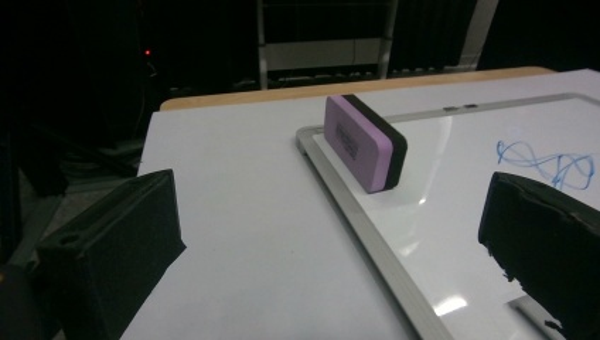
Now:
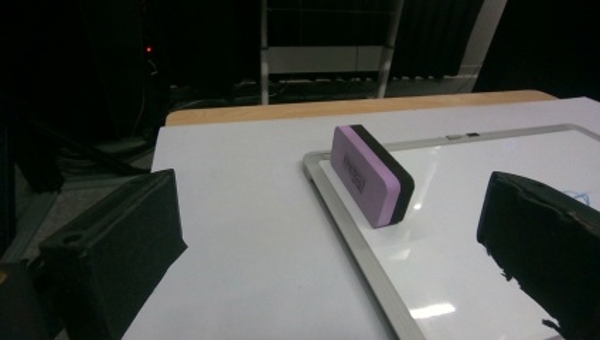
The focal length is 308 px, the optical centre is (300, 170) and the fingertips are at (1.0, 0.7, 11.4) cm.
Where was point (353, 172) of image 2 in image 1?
[345, 139]
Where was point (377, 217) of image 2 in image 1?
[370, 181]
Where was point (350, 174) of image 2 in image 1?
[342, 143]
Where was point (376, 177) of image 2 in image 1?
[368, 139]
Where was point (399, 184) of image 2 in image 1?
[391, 144]
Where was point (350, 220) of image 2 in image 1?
[344, 188]
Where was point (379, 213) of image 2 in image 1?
[373, 176]
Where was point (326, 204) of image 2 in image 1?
[320, 176]
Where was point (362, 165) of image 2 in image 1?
[354, 130]
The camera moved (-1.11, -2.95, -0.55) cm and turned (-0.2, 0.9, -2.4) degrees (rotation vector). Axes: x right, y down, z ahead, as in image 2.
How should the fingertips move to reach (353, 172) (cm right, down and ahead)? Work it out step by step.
In image 1: (345, 139)
Lens distortion: small
With the camera's turn undone = (345, 139) rotated by (0.2, -0.9, 2.4) degrees = (341, 140)
Parallax in y = 140 - 172 = -32 px
Pixels from centre = 140 - 170 = -30 px
Depth = (focal length × move down - pixels from centre × move ahead) / parallax = (308 × (-2.95) - (-30) × (-0.55)) / (-32) = (-908.6 - 16.5) / (-32) = -925.1 / (-32) = 28.9 cm
Right of the camera = (x - centre x) × depth / focal length = (353 - 300) × 28.9 / 308 = 5.0 cm
Down from the camera = (y - centre y) × depth / focal length = (172 - 170) × 28.9 / 308 = 0.2 cm
From the fingertips = (right, down, depth) - fingertips = (5.0, 0.2, 28.9) - (1.0, 0.7, 11.4) = (4.0, -0.5, 17.5) cm
Between the fingers? no
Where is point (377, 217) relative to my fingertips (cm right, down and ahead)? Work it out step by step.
In image 1: (370, 181)
Lens distortion: small
With the camera's turn undone = (370, 181) rotated by (0.2, -0.9, 2.4) degrees = (364, 183)
Parallax in y = 183 - 217 = -34 px
Pixels from centre = 183 - 170 = 13 px
Depth = (focal length × move down - pixels from centre × move ahead) / parallax = (308 × (-2.95) - 13 × (-0.55)) / (-34) = (-908.6 - (-7.15)) / (-34) = -901.45 / (-34) = 26.5 cm
Right of the camera = (x - centre x) × depth / focal length = (377 - 300) × 26.5 / 308 = 6.6 cm
Down from the camera = (y - centre y) × depth / focal length = (217 - 170) × 26.5 / 308 = 4.0 cm
From the fingertips = (right, down, depth) - fingertips = (6.6, 4.0, 26.5) - (1.0, 0.7, 11.4) = (5.6, 3.3, 15.1) cm
Between the fingers? no
